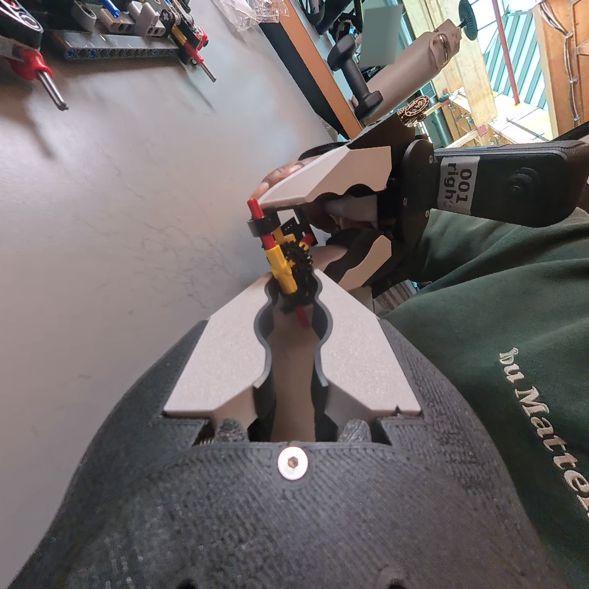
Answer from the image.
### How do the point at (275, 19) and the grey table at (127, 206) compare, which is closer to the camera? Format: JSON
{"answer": "grey table at (127, 206)"}

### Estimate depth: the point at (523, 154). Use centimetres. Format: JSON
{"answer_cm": 14.2}

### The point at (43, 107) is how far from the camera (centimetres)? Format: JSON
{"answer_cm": 11.9}

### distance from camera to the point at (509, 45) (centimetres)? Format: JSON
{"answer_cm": 408.5}

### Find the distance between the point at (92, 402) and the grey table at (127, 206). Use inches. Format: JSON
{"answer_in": 3.9}

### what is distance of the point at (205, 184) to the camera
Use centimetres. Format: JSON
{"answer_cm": 18.8}

